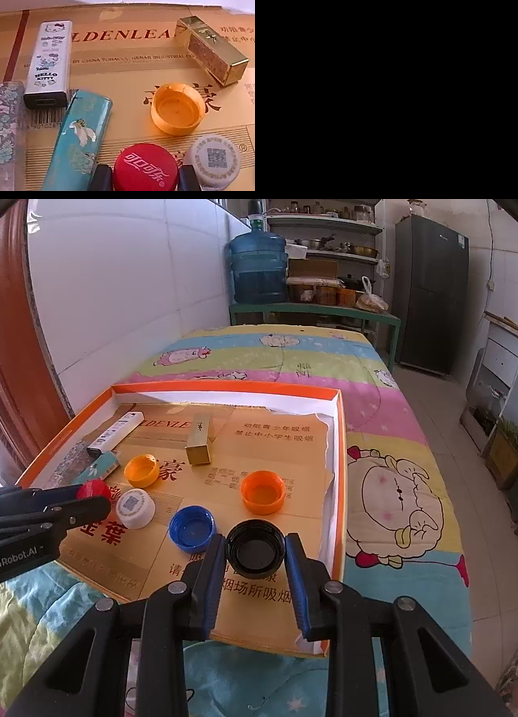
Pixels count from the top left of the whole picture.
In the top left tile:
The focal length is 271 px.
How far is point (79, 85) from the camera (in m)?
0.166
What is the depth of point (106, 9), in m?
0.223
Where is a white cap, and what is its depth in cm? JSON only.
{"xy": [214, 160], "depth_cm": 13.3}
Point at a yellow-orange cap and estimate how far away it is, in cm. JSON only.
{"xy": [177, 107], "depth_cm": 15.9}
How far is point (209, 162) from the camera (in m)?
0.132
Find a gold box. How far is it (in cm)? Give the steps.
Pixel: (214, 54)
Endpoints: (196, 62), (222, 36)
Size in the image = √((222 - 196)² + (62 - 36)²) = 37 px
Physical size ≈ 2.6 cm
Distance = focal length · physical size / size in the image = 271 · 2.6 / 37 = 19.0 cm
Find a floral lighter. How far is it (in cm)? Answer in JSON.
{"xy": [1, 136], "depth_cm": 11.8}
